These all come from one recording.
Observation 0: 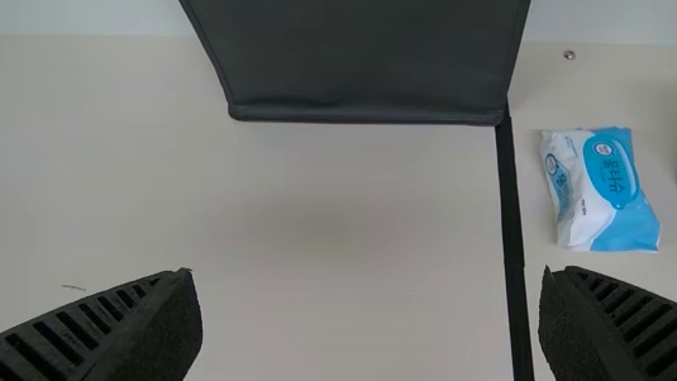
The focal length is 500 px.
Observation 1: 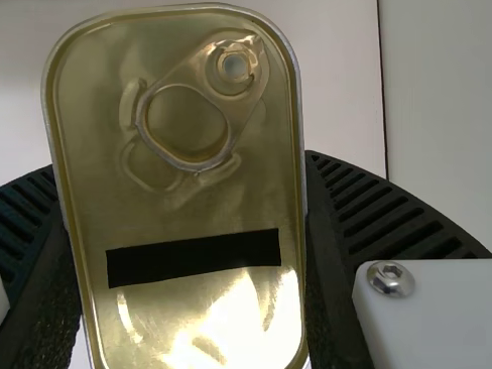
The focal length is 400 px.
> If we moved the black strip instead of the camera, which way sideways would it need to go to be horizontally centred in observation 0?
Left.
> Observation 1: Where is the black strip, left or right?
Left.
